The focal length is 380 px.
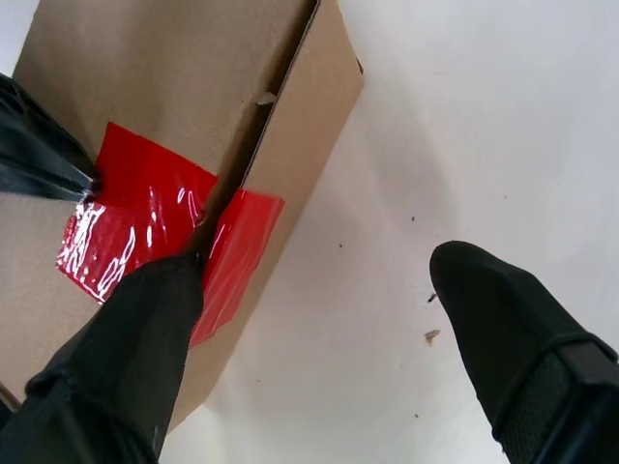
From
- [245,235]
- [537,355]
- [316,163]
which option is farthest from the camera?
[316,163]

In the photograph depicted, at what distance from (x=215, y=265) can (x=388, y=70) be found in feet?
0.325

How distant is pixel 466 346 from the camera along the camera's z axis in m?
0.083

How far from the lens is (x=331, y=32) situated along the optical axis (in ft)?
0.333

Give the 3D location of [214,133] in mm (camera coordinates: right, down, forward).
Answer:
(-22, -22, 96)

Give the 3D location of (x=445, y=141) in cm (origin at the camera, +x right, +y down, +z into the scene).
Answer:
(5.1, -2.9, 13.4)

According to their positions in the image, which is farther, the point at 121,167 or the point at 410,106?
the point at 410,106

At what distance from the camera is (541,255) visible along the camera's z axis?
12.1cm

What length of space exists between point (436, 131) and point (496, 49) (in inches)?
1.30

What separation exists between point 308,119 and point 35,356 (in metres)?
0.116

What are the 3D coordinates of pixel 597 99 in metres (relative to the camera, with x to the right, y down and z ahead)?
(0.093, -0.038, 0.118)

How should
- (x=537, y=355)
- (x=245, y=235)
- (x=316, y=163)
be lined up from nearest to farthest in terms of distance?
(x=537, y=355) < (x=245, y=235) < (x=316, y=163)

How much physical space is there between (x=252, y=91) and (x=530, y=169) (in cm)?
9.3

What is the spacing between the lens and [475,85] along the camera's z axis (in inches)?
5.15

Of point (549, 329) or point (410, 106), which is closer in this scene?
point (549, 329)

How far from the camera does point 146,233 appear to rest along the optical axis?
99 millimetres

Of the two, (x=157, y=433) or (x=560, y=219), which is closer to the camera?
(x=157, y=433)

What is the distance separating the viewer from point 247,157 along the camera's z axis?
0.099m

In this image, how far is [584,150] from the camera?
0.118m

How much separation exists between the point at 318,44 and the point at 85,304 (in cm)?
10.2

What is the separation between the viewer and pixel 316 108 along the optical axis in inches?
4.48

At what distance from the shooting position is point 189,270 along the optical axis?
0.290 ft
